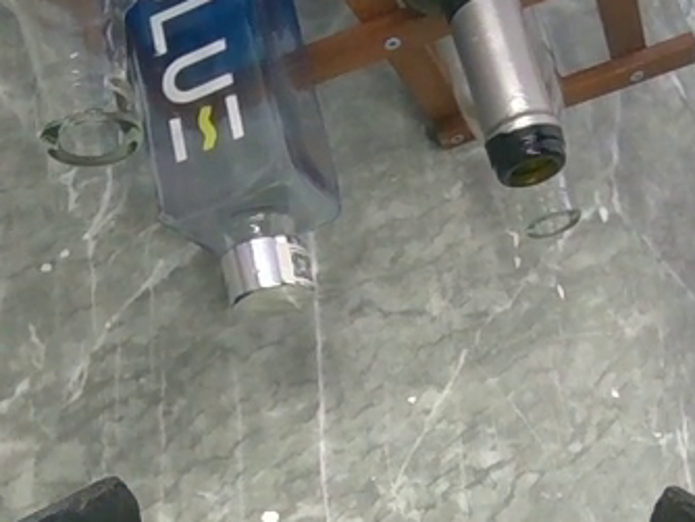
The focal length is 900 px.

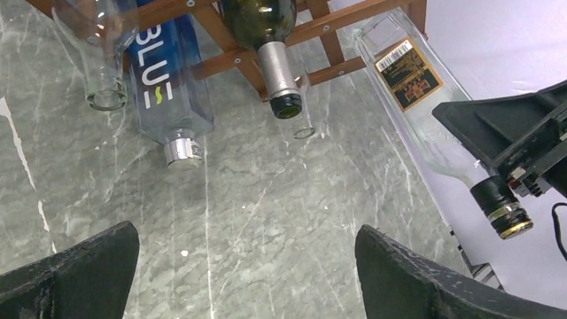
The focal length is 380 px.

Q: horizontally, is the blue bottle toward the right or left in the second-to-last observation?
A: left
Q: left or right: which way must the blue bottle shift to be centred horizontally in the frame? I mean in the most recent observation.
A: right
